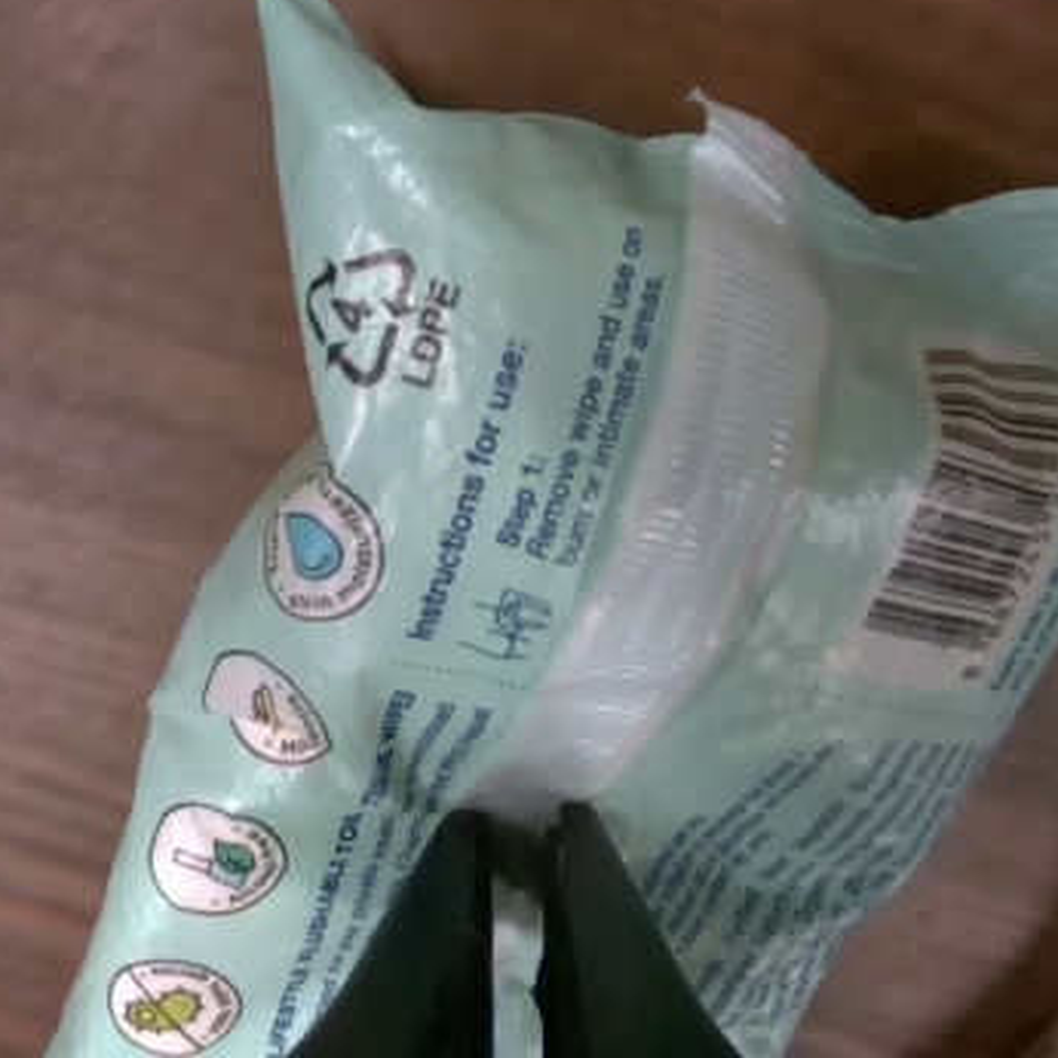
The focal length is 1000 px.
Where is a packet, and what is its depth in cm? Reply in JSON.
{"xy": [657, 568], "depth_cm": 8.3}
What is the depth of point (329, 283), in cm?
8.0
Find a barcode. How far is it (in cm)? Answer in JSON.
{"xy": [1010, 403], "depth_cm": 8.1}
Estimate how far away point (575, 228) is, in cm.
7.6
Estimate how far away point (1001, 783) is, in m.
0.12
